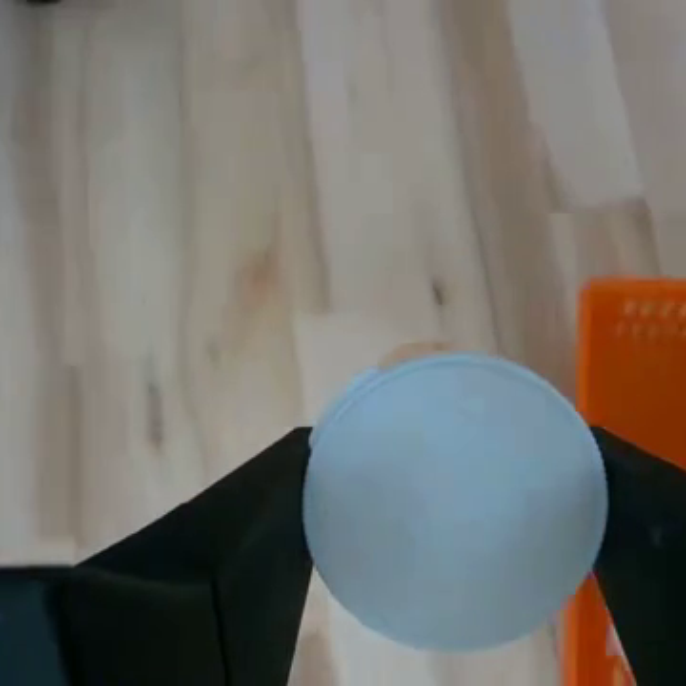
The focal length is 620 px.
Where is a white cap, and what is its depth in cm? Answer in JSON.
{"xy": [458, 492], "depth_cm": 9.0}
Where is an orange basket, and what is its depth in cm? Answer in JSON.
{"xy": [673, 334], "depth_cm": 26.4}
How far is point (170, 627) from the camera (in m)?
0.05
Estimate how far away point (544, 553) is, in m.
0.09
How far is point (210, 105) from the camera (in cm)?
33.8
